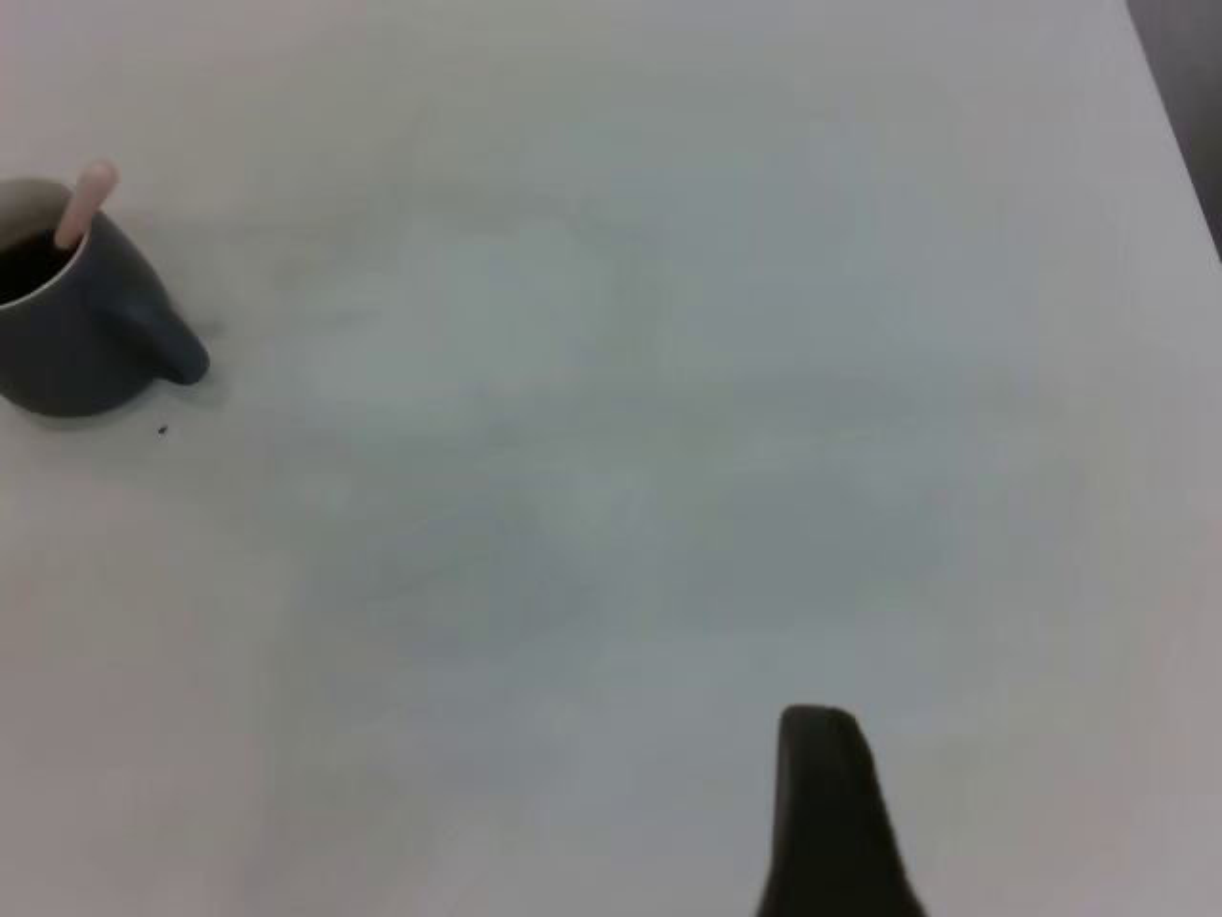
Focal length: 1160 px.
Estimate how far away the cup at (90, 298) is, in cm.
56.4
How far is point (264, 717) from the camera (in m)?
0.491
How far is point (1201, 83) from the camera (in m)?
0.996
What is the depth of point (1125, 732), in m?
0.467
